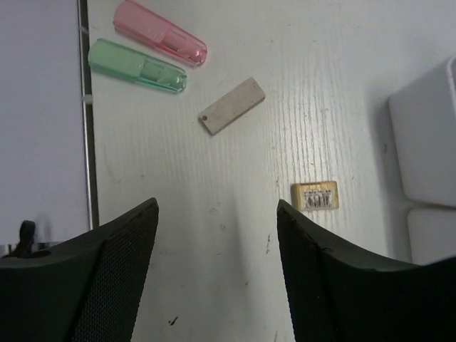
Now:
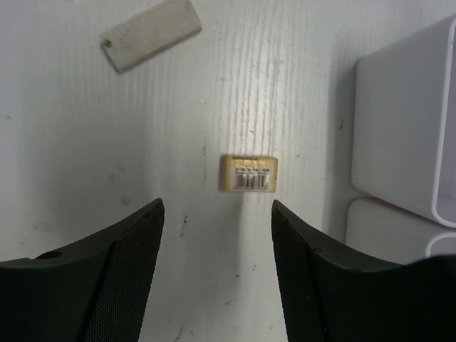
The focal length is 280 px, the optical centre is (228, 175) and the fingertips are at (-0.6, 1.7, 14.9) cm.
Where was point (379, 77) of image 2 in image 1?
[407, 108]
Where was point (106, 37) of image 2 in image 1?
[203, 114]
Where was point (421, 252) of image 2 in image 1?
out of view
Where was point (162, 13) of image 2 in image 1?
[238, 93]
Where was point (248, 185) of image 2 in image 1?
[316, 204]
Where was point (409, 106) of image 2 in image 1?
[433, 126]
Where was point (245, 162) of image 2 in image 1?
[310, 186]
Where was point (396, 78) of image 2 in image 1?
[419, 107]
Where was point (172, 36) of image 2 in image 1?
[246, 106]
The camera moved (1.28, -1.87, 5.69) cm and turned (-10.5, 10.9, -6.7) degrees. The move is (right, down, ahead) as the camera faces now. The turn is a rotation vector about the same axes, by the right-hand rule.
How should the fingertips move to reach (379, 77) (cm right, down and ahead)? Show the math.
Match in image 1: (407, 108)
Lens distortion: small
Corrected for the turn = (407, 108) rotated by (10.5, -10.9, 6.7) degrees = (355, 78)
Shift in x = 355 − 379 = -24 px
Pixels from centre = 355 − 228 = 127 px
Depth = (focal length × move right − pixels from centre × move ahead) / shift = (280 × 1.28 − 127 × 5.69) / (-24) = (358.4 − 722.63) / (-24) = -364.23 / (-24) = 15.2 cm
Right of the camera = (x − centre x) × depth / focal length = (379 − 228) × 15.2 / 280 = 8.2 cm
Down from the camera = (y − centre y) × depth / focal length = (77 − 175) × 15.2 / 280 = -5.3 cm
From the fingertips = (right, down, depth) − fingertips = (8.2, -5.3, 15.2) − (-0.6, 1.7, 14.9) = (8.8, -7.0, 0.3) cm
Would closing now pinch that exact spot? no
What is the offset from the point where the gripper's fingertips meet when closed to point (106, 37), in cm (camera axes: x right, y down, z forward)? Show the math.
Match in image 1: (203, 114)
Lens distortion: small
Corrected for the turn = (203, 114) rotated by (10.5, -10.9, 6.7) degrees = (156, 48)
Shift in x = 156 − 106 = 50 px
Pixels from centre = 156 − 228 = -72 px
Depth = (focal length × move right − pixels from centre × move ahead) / shift = (280 × 1.28 − (-72) × 5.69) / 50 = (358.4 − (-409.68)) / 50 = 768.08 / 50 = 15.4 cm
Right of the camera = (x − centre x) × depth / focal length = (106 − 228) × 15.4 / 280 = -6.7 cm
Down from the camera = (y − centre y) × depth / focal length = (37 − 175) × 15.4 / 280 = -7.6 cm
From the fingertips = (right, down, depth) − fingertips = (-6.7, -7.6, 15.4) − (-0.6, 1.7, 14.9) = (-6.1, -9.3, 0.5) cm
Would closing now pinch that exact spot? no
